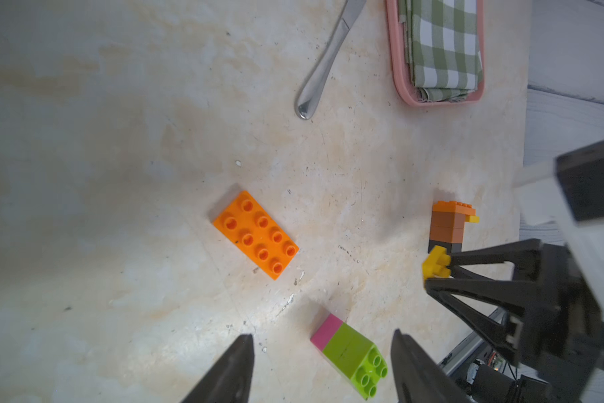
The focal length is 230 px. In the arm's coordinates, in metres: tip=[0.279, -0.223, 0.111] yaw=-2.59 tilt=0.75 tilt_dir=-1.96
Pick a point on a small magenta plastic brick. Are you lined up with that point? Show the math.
Small magenta plastic brick: at (326, 330)
Where the gripper would land if it went straight down: (242, 278)
Error right in the picture ≈ 0.074 m
Error up in the picture ≈ -0.059 m
Picture right, in the arm's axes = (cos(yaw), sin(yaw)) = (cos(-2.59), sin(-2.59)) = (-0.852, -0.524)
Picture up, in the arm's axes = (-sin(yaw), cos(yaw)) = (0.524, -0.852)
Move = error right × picture right + error up × picture up = 0.074 × (-0.852, -0.524) + (-0.059) × (0.524, -0.852) = (-0.094, 0.011) m
Goal = tip + move = (0.279, -0.223) + (-0.094, 0.011) = (0.185, -0.212) m
Length of the move = √((-0.094)² + 0.011²) = 0.095 m
Lined up (within 0.02 m)? 0.095 ≥ 0.02, so no
